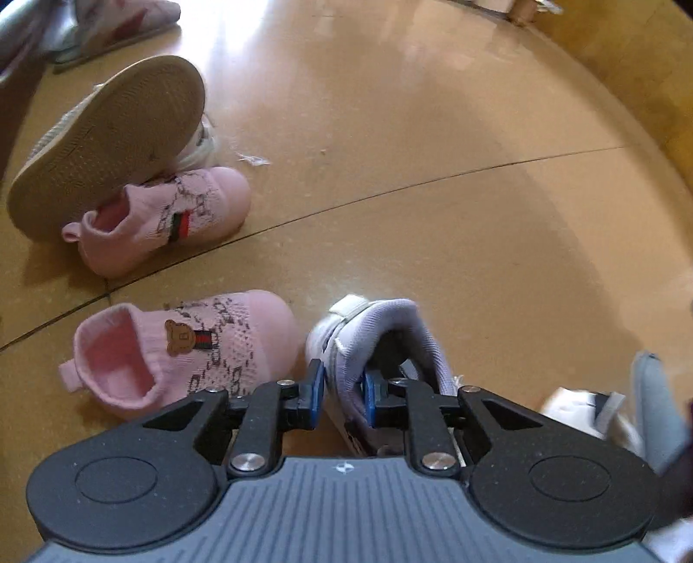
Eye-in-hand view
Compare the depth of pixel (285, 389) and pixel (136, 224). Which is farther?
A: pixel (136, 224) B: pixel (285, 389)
A
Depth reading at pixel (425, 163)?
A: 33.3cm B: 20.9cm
A
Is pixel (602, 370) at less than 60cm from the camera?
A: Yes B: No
A
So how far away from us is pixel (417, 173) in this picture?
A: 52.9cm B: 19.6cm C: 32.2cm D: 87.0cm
C
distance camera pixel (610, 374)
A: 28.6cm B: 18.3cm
A
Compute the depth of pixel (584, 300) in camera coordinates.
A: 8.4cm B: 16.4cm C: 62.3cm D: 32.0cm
D
